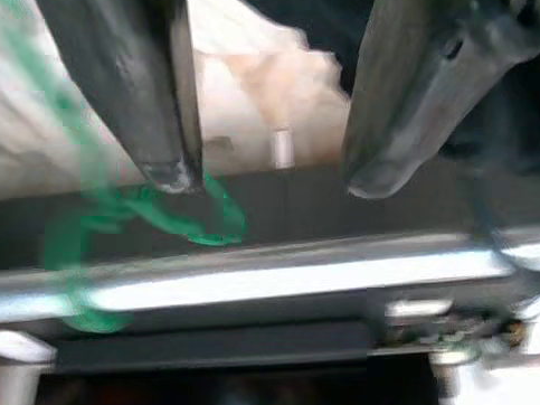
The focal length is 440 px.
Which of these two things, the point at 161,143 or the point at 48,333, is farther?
the point at 48,333

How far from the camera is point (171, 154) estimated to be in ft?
0.261

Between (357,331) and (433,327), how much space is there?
0.180m

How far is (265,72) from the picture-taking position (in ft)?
3.548

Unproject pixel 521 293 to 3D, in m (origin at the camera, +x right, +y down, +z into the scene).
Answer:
(0.500, 0.182, 0.884)

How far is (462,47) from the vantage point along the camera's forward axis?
0.224 feet

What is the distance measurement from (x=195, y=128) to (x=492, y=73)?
52 millimetres

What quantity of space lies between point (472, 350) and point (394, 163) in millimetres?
1155

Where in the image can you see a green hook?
[180,220]

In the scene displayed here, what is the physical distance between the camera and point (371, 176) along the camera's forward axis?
91mm

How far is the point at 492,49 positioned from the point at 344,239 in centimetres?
12.6

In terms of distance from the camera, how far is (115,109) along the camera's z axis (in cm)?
6.9

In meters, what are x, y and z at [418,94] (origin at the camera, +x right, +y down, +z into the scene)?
(0.023, -0.017, 0.070)

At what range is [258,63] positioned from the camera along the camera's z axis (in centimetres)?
105.8

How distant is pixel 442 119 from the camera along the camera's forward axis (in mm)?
72

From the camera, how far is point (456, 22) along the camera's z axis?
6.7cm
